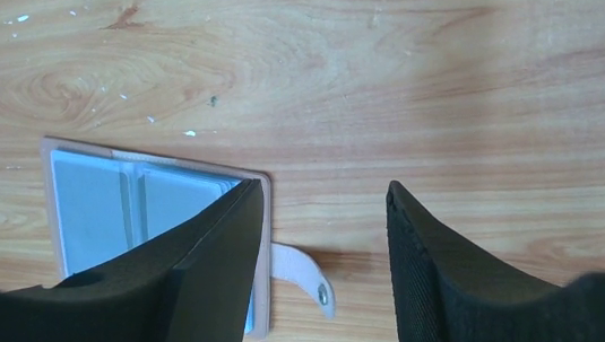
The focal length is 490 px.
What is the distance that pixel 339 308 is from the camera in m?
0.28

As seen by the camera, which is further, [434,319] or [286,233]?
[286,233]

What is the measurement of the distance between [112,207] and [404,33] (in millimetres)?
201

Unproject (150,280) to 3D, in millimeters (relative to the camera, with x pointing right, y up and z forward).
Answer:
(-23, -17, 78)

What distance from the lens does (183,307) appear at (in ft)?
0.27

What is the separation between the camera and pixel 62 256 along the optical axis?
0.34 meters

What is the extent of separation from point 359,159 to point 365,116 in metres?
0.02

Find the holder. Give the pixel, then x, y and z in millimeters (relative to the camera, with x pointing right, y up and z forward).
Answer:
(107, 200), at (-116, -17, 303)

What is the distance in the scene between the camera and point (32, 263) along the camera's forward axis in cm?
36.5

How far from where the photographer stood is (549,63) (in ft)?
0.64

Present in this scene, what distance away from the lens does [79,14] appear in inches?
10.90

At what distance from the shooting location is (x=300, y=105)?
0.24 metres

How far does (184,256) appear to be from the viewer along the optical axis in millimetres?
91

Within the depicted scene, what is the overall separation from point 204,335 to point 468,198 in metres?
0.17

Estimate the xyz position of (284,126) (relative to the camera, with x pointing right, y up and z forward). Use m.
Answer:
(-0.009, 0.023, 0.253)

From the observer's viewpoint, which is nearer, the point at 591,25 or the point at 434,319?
the point at 434,319

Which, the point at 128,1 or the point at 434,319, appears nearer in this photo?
the point at 434,319

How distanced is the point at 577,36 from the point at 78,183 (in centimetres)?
28.3
